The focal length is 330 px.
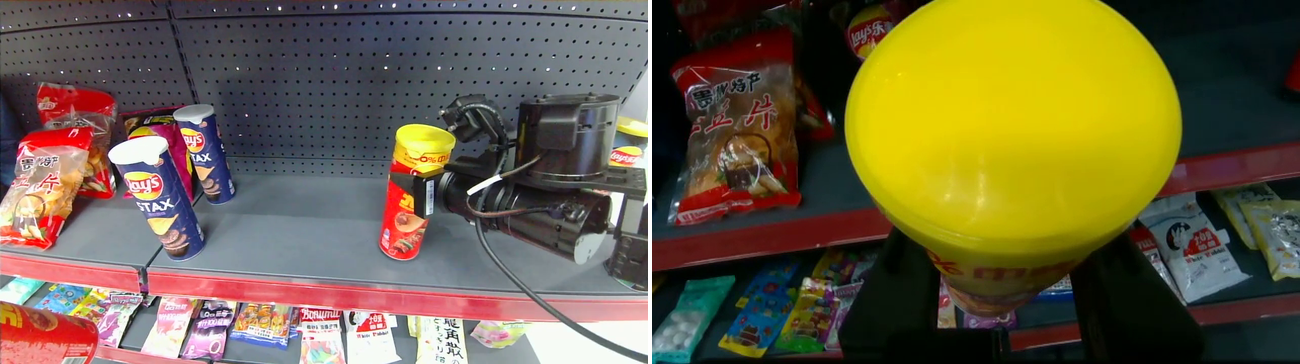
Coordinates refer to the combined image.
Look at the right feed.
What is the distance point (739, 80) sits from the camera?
17.74 inches

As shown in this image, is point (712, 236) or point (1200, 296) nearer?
point (712, 236)

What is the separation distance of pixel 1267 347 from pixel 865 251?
114.4 cm

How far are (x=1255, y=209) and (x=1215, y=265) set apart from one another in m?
0.198

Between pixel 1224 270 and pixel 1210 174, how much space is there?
42.3 cm

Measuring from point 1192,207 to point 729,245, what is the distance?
0.857m

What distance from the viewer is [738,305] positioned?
801 millimetres

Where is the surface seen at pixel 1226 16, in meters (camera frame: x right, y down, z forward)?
(0.420, -0.296, 0.548)

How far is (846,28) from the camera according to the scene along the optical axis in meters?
0.472

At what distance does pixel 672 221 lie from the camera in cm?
43.3

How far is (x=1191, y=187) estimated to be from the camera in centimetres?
36.0

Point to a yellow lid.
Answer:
(1013,132)

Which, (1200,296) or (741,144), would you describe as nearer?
(741,144)

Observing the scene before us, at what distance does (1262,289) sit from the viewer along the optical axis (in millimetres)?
642

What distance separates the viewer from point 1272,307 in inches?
25.17

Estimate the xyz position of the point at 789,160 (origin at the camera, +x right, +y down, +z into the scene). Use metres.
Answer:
(-0.252, -0.042, 0.438)

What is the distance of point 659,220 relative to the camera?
1.451 ft

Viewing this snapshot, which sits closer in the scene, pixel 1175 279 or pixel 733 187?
pixel 733 187
